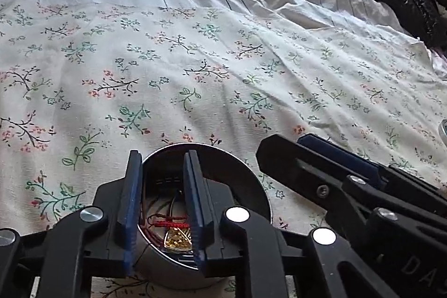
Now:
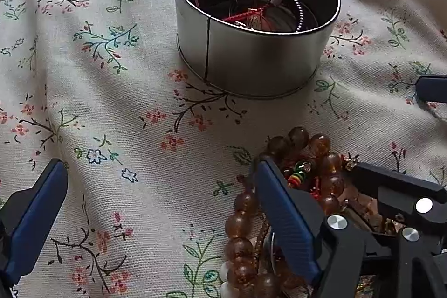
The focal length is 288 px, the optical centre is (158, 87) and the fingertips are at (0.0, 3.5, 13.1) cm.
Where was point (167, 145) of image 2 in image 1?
out of view
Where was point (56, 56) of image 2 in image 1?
[7, 201]
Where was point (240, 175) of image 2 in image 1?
out of view
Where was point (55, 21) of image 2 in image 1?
[12, 157]
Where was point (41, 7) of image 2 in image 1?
[2, 130]
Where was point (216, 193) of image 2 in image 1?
out of view
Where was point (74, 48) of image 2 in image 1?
[24, 197]
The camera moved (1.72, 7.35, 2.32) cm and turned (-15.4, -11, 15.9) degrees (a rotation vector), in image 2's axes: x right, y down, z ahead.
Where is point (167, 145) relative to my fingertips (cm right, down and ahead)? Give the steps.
Match in image 1: out of view, so can't triangulate
Estimated depth: about 14.6 cm
Right of the camera = (x - centre x) * depth / focal length = (167 - 158) * 14.6 / 288 = 0.5 cm
Down from the camera = (y - centre y) * depth / focal length = (145 - 87) * 14.6 / 288 = 2.9 cm
Offset = (right, down, depth) - fingertips = (0.5, 2.9, 14.6) - (0.0, 3.5, 13.1) = (0.5, -0.6, 1.5) cm
If I closed now, would that point be between the fingertips? no
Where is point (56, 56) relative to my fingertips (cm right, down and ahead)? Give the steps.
Match in image 1: (7, 201)
Lens distortion: too large to triangulate
Estimated depth: about 18.7 cm
Right of the camera: about -7.0 cm
Down from the camera: about -2.1 cm
Offset = (right, down, depth) - fingertips = (-7.0, -2.1, 18.7) - (0.0, 3.5, 13.1) = (-7.0, -5.6, 5.6) cm
If I closed now, would that point be between the fingertips? no
